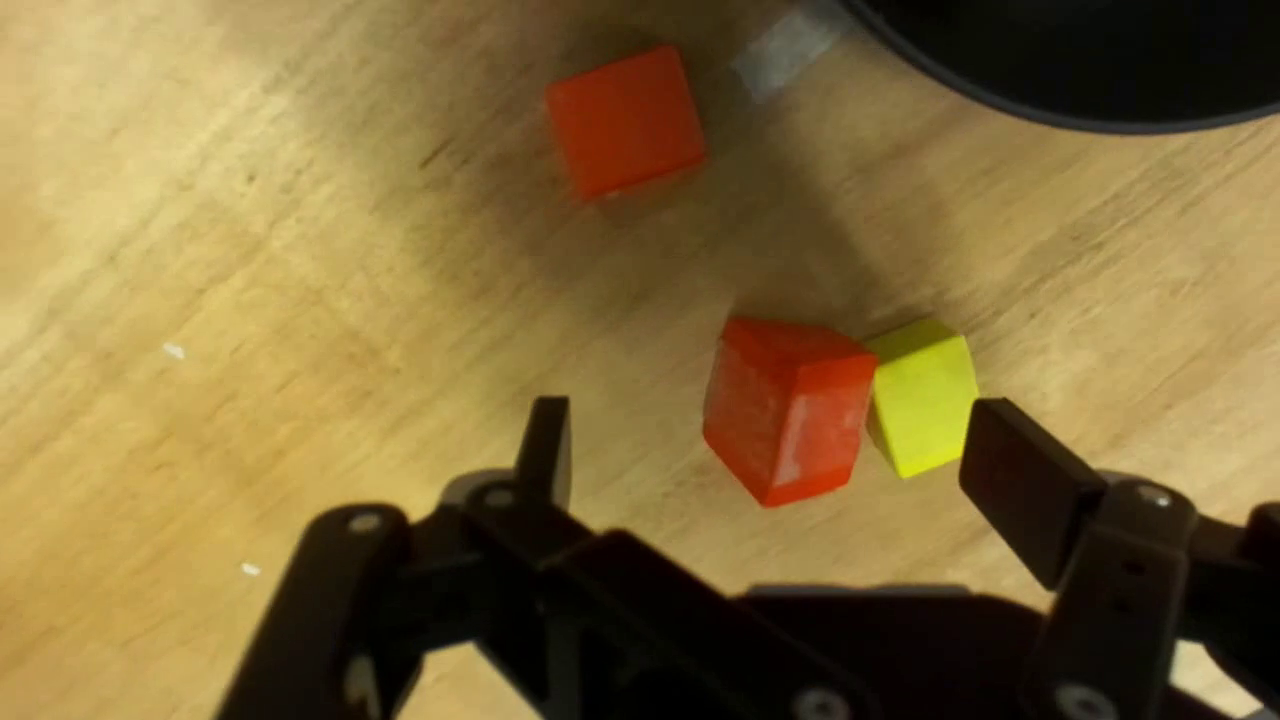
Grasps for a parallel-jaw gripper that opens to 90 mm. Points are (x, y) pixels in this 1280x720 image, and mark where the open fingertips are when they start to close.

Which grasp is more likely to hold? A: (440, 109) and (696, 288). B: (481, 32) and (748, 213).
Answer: B

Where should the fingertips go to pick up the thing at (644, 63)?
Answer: [[524, 157], [730, 87]]

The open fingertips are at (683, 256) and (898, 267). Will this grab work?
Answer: No

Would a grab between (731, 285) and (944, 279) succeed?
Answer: No

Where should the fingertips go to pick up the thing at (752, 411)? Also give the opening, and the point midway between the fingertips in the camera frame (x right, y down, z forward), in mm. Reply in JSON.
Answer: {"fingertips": [[677, 389], [876, 395]], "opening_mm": 58, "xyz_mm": [38, 8, 209]}

